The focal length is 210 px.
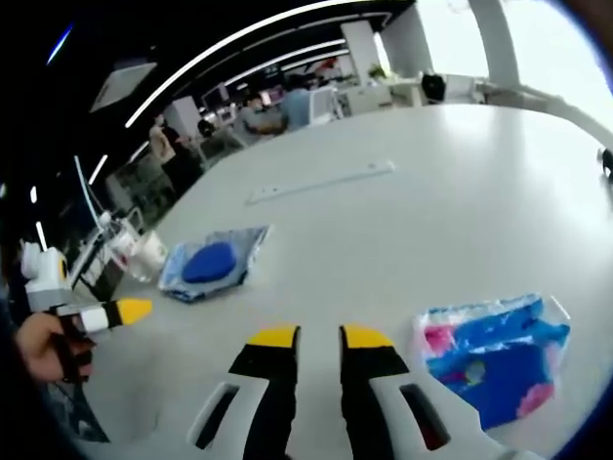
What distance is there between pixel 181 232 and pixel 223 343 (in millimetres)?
369

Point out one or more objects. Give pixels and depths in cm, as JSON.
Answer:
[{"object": "pad packet", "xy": [209, 264], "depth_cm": 28.5}]

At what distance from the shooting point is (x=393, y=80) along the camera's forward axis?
2.365m

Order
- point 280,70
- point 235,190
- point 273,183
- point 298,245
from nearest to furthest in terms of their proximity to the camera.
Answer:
point 298,245 → point 273,183 → point 235,190 → point 280,70

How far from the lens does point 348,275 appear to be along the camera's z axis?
20.7 cm

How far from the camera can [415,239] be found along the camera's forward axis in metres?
0.210

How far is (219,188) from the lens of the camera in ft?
1.954

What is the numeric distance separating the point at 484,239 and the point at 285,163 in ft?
1.616

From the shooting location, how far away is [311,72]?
4146 millimetres

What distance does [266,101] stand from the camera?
2.826 meters

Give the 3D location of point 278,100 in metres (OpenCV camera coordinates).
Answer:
(-0.462, -2.064, 2.813)

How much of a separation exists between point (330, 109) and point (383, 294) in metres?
2.351

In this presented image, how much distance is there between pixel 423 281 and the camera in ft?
0.557

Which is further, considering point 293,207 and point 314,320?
point 293,207

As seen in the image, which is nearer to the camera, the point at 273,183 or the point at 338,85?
the point at 273,183

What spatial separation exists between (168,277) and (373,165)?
0.430m

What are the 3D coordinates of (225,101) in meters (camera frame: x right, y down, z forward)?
(-1.286, -2.028, 2.627)

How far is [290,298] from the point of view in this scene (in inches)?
8.30
